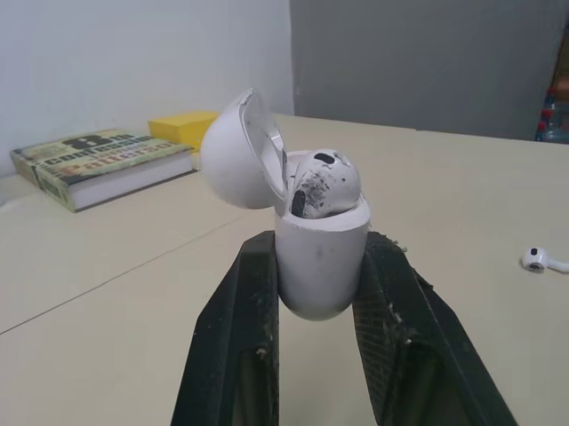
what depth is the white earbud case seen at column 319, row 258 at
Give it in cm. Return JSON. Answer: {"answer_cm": 7.0}
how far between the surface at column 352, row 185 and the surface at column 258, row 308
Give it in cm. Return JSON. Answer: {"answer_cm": 3.1}
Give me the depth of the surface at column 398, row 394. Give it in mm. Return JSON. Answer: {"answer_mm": 63}
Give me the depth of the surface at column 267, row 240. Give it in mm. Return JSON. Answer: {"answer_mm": 81}
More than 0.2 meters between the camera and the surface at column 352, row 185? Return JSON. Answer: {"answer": false}
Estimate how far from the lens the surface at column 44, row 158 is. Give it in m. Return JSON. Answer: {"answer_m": 0.475}
